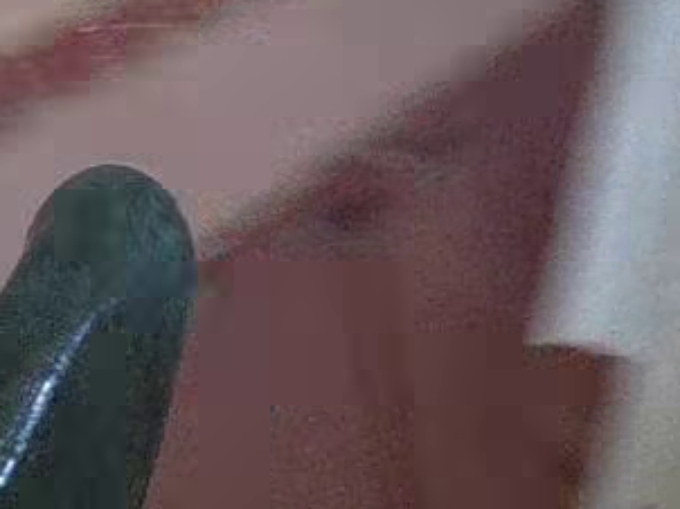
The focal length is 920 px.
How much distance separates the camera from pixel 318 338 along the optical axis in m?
0.466

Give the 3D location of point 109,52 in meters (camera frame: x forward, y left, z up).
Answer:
(0.244, 0.061, 0.053)

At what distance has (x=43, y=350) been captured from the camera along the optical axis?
0.071 metres

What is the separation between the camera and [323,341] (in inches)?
18.47

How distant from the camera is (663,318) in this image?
1.843 ft

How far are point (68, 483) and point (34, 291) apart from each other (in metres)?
0.017

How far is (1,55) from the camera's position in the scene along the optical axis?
0.242 metres

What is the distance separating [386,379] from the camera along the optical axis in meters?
0.536

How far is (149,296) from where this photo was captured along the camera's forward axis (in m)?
0.087

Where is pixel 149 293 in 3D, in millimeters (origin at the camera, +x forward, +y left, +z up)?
(87, 18, -4)

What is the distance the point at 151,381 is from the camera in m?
0.088

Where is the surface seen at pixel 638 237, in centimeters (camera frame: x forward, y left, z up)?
(49.9, -16.8, 0.9)

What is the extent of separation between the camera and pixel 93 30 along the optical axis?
0.247 metres
